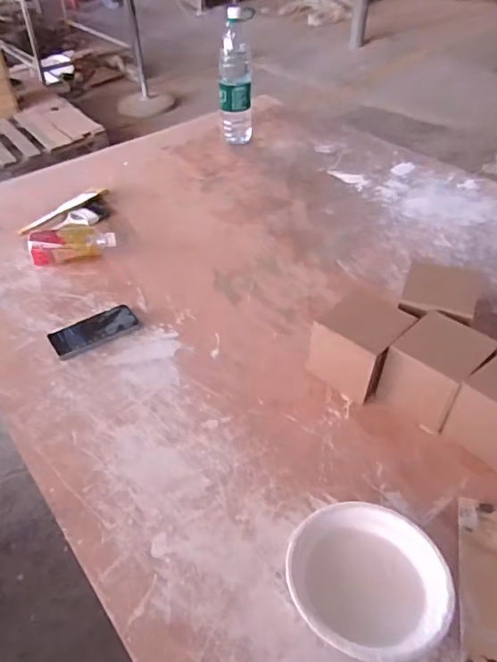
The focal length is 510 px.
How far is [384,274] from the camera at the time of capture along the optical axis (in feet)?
3.485

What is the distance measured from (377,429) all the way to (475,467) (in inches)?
5.39

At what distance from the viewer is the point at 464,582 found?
597mm

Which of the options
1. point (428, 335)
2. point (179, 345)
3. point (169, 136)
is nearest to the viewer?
point (428, 335)

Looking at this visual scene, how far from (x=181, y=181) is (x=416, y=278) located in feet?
2.414

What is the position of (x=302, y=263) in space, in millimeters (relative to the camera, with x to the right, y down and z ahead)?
(111, -141, 1102)

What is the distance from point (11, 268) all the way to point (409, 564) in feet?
3.108

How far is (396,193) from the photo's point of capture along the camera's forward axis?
4.278ft

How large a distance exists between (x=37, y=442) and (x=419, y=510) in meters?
0.549

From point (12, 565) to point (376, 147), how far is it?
1524 mm

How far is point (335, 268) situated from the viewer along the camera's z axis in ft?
3.558

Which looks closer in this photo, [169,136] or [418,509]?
[418,509]

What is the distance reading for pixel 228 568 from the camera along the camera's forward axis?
60.4cm

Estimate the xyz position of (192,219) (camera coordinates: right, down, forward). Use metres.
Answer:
(-0.137, -0.262, 1.216)

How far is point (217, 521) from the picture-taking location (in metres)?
0.651

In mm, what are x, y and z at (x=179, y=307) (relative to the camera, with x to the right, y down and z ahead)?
(-134, -45, 972)

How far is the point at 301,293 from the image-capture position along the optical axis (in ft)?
3.346

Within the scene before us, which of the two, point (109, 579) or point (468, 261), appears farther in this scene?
point (468, 261)

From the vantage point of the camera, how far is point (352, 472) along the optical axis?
0.712 meters

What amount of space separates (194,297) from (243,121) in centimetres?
74.1

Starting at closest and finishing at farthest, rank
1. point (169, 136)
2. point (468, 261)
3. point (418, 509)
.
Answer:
point (418, 509) < point (468, 261) < point (169, 136)

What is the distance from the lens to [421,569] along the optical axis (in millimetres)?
574

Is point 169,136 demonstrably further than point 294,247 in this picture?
Yes
